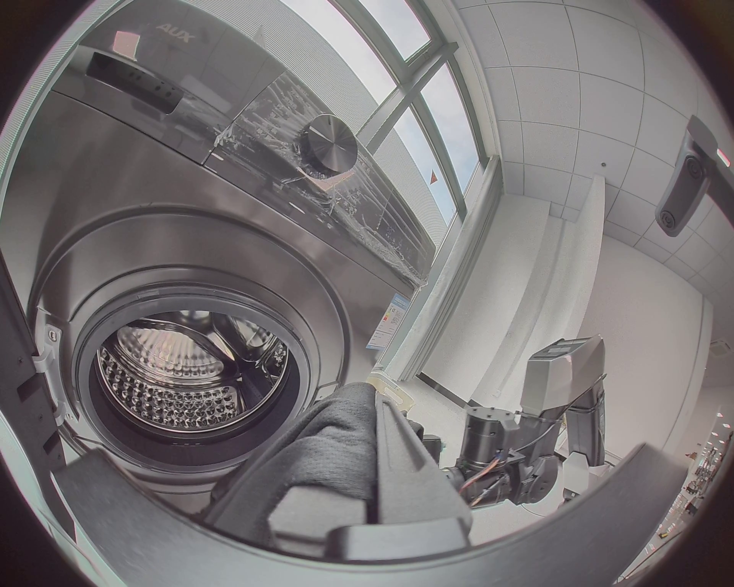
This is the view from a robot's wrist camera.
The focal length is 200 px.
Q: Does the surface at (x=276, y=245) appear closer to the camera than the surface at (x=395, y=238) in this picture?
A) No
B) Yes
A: B
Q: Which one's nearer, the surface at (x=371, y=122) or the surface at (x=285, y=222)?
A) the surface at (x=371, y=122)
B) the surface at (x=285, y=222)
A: B
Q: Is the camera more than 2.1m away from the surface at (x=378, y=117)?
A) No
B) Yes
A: A
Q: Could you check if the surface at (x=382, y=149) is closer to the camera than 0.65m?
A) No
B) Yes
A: A
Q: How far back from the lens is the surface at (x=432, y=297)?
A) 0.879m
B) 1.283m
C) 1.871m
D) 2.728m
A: C
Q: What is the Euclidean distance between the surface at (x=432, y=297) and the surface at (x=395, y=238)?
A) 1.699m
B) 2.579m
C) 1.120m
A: A
